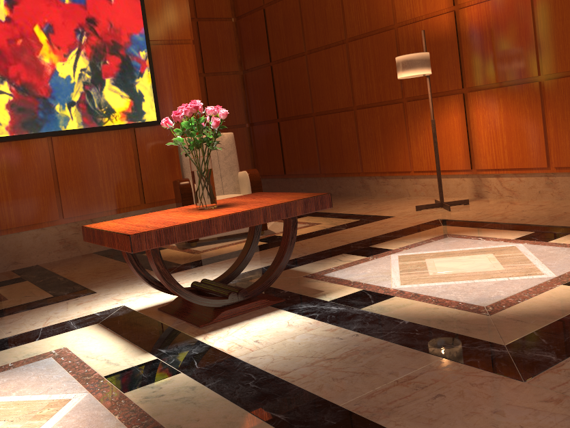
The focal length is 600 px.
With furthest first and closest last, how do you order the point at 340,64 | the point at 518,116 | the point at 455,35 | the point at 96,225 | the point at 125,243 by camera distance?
the point at 340,64
the point at 455,35
the point at 518,116
the point at 96,225
the point at 125,243

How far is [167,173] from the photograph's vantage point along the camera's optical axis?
6.06m

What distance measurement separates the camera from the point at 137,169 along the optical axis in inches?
232

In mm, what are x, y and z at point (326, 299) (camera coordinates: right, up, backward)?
(217, -445, -3226)

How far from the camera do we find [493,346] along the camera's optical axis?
2.34m

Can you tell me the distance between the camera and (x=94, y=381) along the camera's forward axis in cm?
246

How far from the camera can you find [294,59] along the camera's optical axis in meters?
7.97

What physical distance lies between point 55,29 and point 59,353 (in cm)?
351

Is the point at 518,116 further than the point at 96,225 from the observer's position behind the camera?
Yes

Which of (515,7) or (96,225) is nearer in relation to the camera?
(96,225)

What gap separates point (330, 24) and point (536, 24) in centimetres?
271

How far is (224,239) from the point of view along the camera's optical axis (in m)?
5.50

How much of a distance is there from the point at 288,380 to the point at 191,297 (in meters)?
0.92

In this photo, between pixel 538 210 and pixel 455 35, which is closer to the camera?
pixel 538 210

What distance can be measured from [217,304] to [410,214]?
9.71 ft

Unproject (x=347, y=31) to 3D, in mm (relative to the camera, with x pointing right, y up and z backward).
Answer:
(742, 2154, -7047)

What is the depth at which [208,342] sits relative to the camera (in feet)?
9.07

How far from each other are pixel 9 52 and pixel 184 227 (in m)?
3.31

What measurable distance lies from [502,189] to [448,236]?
5.70ft

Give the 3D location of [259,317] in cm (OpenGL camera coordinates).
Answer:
(-13, -51, -305)

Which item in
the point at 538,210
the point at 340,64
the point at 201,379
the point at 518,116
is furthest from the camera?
the point at 340,64

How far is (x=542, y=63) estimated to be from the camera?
521 cm

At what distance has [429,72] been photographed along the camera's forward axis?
5352mm
